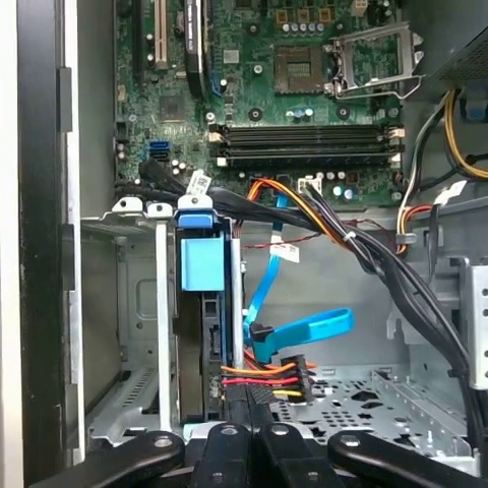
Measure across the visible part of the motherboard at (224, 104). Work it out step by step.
True size ≈ 24.2 cm
Endpoints: (116, 104), (400, 104)
Apparent size = 400 - 116 = 284 px
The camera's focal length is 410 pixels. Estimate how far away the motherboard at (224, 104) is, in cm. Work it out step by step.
Distance = focal length · true size / apparent size = 410 · 24.2 / 284 = 34.9 cm
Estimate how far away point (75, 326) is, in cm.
19.2
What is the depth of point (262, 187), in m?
0.314
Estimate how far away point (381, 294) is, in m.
0.358
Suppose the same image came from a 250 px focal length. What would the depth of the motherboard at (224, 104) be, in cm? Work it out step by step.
Distance = focal length · true size / apparent size = 250 · 24.2 / 284 = 21.3 cm
